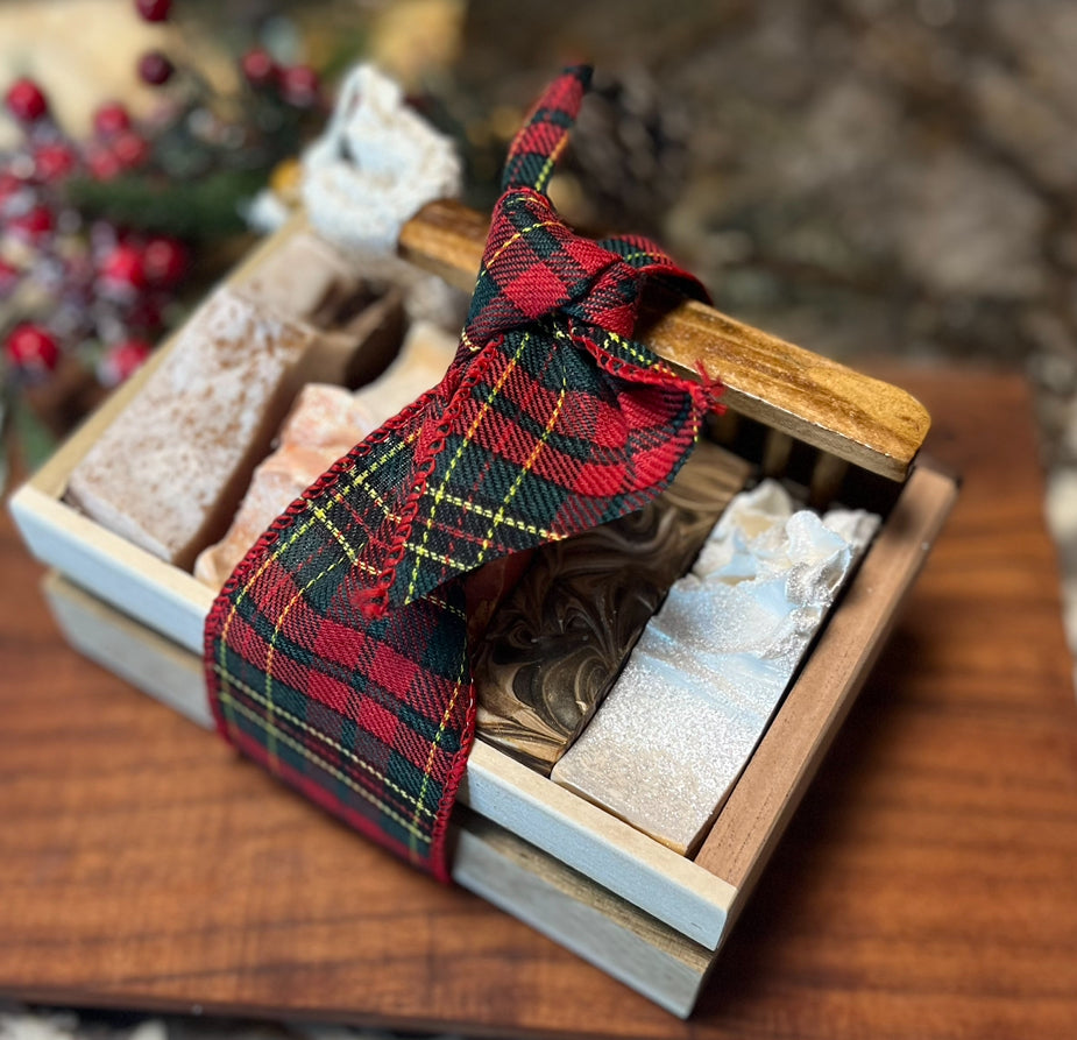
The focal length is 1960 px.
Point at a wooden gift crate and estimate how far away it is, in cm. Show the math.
Pixel: (508, 797)
Opposite edges: (61, 622), (878, 650)
Size in the image = sqrt((878 - 61)^2 + (650 - 622)^2) = 817 px
True size: about 21.1 cm
Distance from the camera = focal length * true size / size in the image = 1960 * 21.1 / 817 = 50.6 cm
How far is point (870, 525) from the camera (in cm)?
52.2
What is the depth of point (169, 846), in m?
0.568
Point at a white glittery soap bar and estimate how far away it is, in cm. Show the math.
Pixel: (713, 666)
Opposite edges: (618, 813), (810, 513)
Size in the image = sqrt((810 - 618)^2 + (813 - 513)^2) = 356 px
True size: about 9.0 cm
Distance from the camera = focal length * true size / size in the image = 1960 * 9.0 / 356 = 49.6 cm
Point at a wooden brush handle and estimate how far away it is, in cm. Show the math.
Pixel: (725, 354)
Opposite edges: (409, 224), (921, 443)
Size in the image = sqrt((921 - 409)^2 + (443 - 224)^2) = 557 px
True size: about 13.9 cm
Distance from the camera = focal length * true size / size in the image = 1960 * 13.9 / 557 = 48.9 cm
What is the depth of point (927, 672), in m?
0.591
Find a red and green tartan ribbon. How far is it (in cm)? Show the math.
Pixel: (450, 510)
Opposite edges: (292, 784), (589, 73)
Size in the image = sqrt((589 - 292)^2 + (784 - 73)^2) = 771 px
True size: about 19.1 cm
Distance from the camera = focal length * true size / size in the image = 1960 * 19.1 / 771 = 48.6 cm
